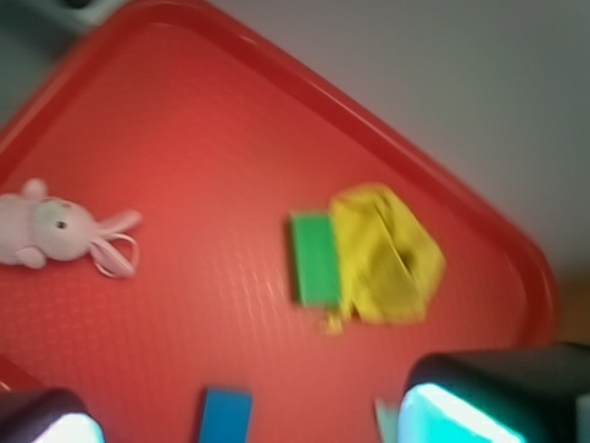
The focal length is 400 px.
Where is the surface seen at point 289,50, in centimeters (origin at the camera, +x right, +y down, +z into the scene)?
(-0.4, -12.3, 29.5)

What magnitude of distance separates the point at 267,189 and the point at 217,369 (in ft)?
0.402

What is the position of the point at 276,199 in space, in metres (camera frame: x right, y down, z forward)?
(-0.013, -0.015, 0.277)

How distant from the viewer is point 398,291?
271 millimetres

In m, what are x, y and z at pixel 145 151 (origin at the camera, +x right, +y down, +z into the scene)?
(-0.098, -0.046, 0.261)

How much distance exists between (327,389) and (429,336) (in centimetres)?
8.4

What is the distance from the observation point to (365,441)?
25.7 cm

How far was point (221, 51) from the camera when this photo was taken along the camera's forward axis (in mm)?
291

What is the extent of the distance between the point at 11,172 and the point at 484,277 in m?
0.337

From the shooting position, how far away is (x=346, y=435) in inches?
10.05

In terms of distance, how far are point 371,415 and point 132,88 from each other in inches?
10.75

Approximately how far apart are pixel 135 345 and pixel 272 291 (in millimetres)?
93

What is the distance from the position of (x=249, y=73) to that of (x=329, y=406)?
0.237 m

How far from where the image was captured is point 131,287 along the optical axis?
0.239 m

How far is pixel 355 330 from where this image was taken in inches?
10.71

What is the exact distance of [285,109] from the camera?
0.294m

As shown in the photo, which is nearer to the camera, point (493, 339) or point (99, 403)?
point (99, 403)

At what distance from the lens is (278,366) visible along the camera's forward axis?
0.829ft

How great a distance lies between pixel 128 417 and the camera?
22.2cm
